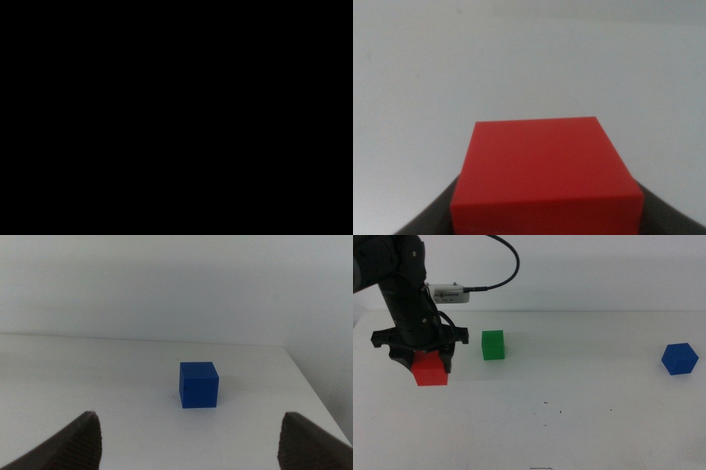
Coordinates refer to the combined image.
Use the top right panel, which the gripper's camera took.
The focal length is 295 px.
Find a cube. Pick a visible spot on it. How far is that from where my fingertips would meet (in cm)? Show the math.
Where the fingertips would meet: at (547, 189), depth ≈ 11.9 cm
Cube: at (544, 173), depth ≈ 8.7 cm
Forward = object depth - fingertip depth = 8.7 - 11.9 = -3.2 cm
Right of the fingertips ≈ -0.2 cm
Down from the fingertips ≈ -1.2 cm
Total distance = √(forward² + right² + down²) = √((-3.2)² + (-0.2)² + (-1.2)²) = 3.4 cm
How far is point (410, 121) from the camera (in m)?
0.224
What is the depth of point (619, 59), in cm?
21.1
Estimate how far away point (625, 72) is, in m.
0.214
